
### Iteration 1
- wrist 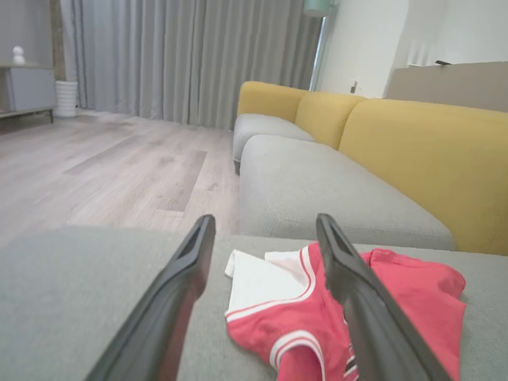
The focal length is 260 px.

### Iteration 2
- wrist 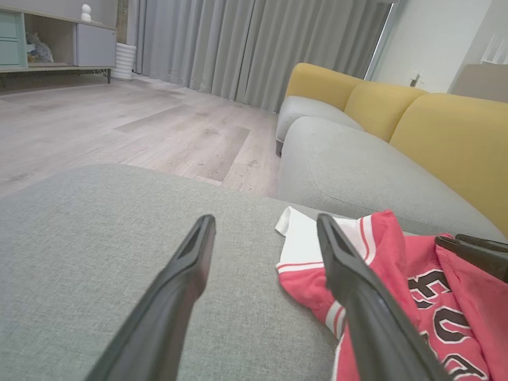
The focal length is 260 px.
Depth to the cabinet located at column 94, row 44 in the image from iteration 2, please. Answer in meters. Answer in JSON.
{"estimate_m": 2.18}
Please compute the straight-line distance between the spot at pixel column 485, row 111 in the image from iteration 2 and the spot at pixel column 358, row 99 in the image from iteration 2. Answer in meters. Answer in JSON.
{"estimate_m": 1.43}
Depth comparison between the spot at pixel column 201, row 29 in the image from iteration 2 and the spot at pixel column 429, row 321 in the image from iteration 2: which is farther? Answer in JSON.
{"estimate": "spot at pixel column 201, row 29 in the image from iteration 2"}
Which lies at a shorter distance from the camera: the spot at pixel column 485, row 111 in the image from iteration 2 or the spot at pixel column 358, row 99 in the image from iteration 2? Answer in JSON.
{"estimate": "spot at pixel column 485, row 111 in the image from iteration 2"}
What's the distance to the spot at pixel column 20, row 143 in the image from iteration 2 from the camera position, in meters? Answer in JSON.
{"estimate_m": 1.13}
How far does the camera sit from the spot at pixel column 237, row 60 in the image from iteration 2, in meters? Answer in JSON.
{"estimate_m": 3.32}
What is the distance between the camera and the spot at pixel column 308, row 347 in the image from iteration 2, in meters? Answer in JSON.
{"estimate_m": 0.18}
